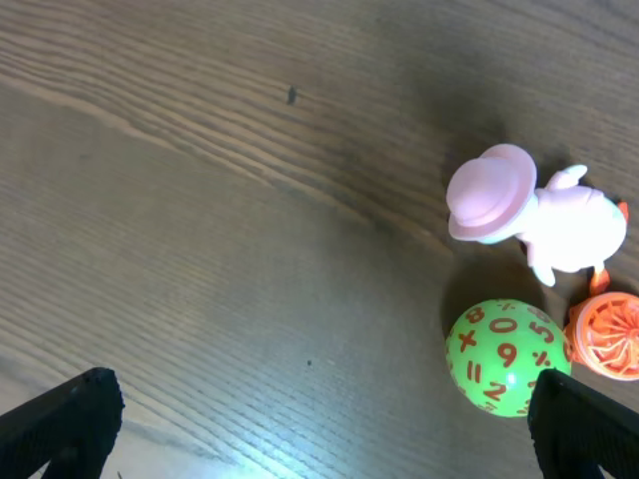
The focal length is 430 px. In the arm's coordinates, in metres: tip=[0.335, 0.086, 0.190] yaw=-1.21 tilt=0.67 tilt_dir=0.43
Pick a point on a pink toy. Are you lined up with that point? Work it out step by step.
Pink toy: pixel (567, 221)
Going straight down, the gripper lands at: (329, 353)
Error right in the picture ≈ 0.144 m
Error up in the picture ≈ 0.080 m
Picture right, in the arm's axes = (cos(yaw), sin(yaw)) = (cos(-1.21), sin(-1.21)) = (0.353, -0.936)
Picture up, in the arm's axes = (-sin(yaw), cos(yaw)) = (0.936, 0.353)
Move = error right × picture right + error up × picture up = 0.144 × (0.353, -0.936) + 0.080 × (0.936, 0.353) = (0.126, -0.107) m
Target = tip + move = (0.335, 0.086) + (0.126, -0.107) = (0.461, -0.021) m
Distance to move = √(0.126² + (-0.107)²) = 0.165 m
Lined up (within 0.02 m)? 0.165 ≥ 0.02, so no
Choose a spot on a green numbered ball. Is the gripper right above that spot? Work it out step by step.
Green numbered ball: pixel (505, 339)
Going straight down, the gripper lands at: (329, 353)
Error right in the picture ≈ 0.094 m
Error up in the picture ≈ 0.011 m
Picture right, in the arm's axes = (cos(yaw), sin(yaw)) = (cos(-1.21), sin(-1.21)) = (0.353, -0.936)
Picture up, in the arm's axes = (-sin(yaw), cos(yaw)) = (0.936, 0.353)
Move = error right × picture right + error up × picture up = 0.094 × (0.353, -0.936) + 0.011 × (0.936, 0.353) = (0.043, -0.084) m
Target = tip + move = (0.335, 0.086) + (0.043, -0.084) = (0.378, 0.002) m
Distance to move = √(0.043² + (-0.084)²) = 0.094 m
Lined up (within 0.02 m)? 0.094 ≥ 0.02, so no
